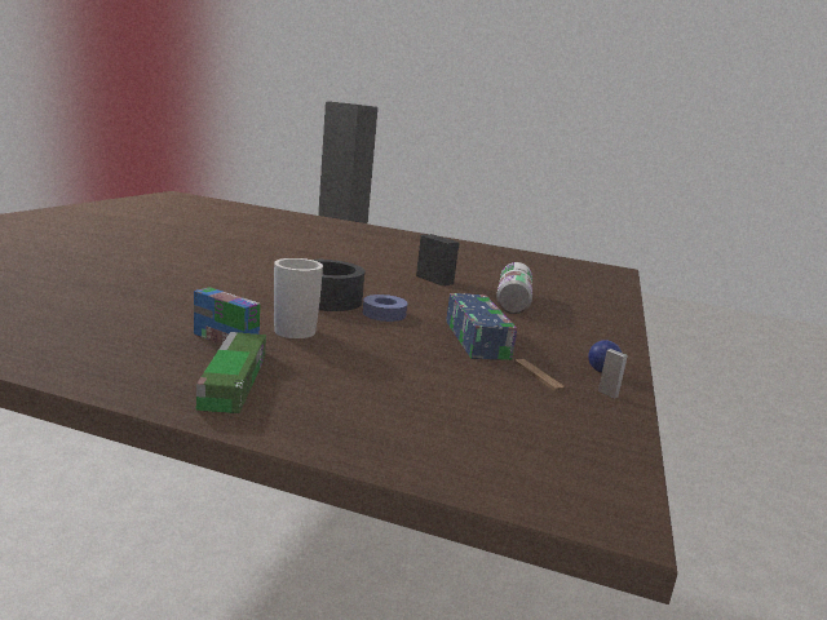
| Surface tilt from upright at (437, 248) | 1 degree |
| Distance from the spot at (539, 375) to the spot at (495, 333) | 7.3 cm |
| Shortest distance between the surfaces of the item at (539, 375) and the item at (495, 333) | 0.7 cm |
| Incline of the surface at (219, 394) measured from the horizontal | 90 degrees |
